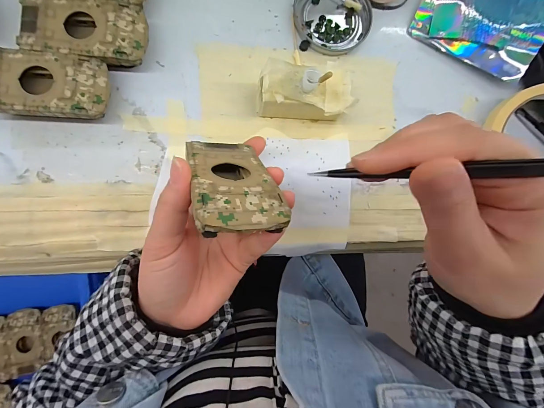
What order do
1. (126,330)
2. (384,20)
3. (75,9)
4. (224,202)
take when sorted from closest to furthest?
1. (224,202)
2. (126,330)
3. (75,9)
4. (384,20)

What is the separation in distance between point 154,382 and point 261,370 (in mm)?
77

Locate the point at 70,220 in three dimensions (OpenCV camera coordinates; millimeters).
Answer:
(-171, 14, 216)

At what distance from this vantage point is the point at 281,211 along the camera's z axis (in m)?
0.138

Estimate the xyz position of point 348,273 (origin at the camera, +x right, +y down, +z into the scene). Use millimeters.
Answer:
(126, 117, 436)

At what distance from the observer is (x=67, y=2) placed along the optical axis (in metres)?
0.214

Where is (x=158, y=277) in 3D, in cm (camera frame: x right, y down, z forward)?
(-7.1, 4.6, 16.0)

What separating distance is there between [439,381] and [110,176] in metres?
0.333

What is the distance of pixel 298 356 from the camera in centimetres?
20.5

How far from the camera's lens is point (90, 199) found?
0.222m

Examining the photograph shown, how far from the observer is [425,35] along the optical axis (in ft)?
0.919

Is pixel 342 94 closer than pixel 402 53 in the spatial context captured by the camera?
Yes

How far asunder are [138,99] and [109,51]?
41 mm

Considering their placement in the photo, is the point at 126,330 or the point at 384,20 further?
the point at 384,20

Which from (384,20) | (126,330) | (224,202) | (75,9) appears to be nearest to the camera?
(224,202)

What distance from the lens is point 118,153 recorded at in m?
0.233

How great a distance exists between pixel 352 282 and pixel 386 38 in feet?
1.132

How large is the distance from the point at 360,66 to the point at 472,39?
119mm

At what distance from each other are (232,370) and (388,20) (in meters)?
0.362

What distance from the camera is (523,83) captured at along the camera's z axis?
280 millimetres

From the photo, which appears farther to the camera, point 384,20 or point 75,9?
point 384,20

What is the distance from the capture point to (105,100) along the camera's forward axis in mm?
217

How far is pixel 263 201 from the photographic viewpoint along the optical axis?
0.463ft
